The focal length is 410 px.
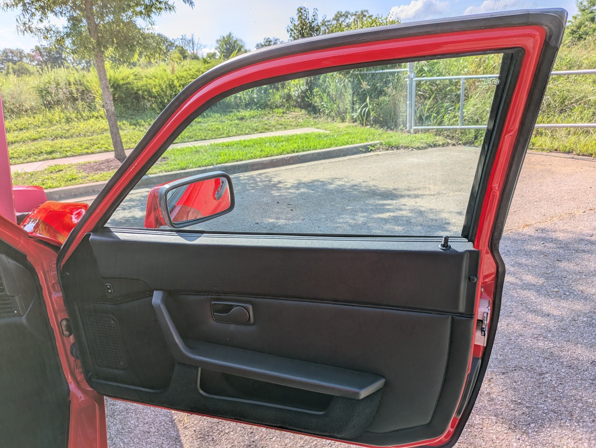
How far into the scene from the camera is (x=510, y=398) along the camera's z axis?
2346 millimetres

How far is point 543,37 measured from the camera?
1046 millimetres

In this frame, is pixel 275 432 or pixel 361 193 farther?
pixel 275 432

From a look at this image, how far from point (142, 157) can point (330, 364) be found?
3.41 ft

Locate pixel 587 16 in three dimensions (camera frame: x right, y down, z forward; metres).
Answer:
(3.76, -2.69, 5.33)

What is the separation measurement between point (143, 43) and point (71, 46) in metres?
1.26

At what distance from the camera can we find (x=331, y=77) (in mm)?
1296

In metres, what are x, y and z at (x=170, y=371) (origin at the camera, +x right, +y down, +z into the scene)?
(-0.54, 0.62, 1.72)

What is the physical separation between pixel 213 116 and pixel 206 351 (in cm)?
92

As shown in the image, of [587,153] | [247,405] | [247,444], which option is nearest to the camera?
[247,405]

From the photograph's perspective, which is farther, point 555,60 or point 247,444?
point 247,444

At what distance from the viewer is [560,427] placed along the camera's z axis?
2.12 metres

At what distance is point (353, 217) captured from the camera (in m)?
1.52

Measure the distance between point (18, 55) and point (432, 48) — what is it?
1176 cm

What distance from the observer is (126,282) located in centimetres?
167

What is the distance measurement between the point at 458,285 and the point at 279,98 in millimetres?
852

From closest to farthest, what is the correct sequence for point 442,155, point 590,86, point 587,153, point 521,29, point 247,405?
point 521,29, point 442,155, point 247,405, point 590,86, point 587,153

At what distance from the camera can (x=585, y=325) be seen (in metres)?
2.95

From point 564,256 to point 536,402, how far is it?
2.17 metres

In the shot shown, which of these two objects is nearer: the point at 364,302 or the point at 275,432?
the point at 364,302

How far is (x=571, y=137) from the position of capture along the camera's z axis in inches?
128

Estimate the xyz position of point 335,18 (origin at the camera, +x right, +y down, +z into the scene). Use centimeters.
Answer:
(74, -400, 802)

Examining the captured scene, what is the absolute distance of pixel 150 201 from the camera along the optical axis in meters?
1.64
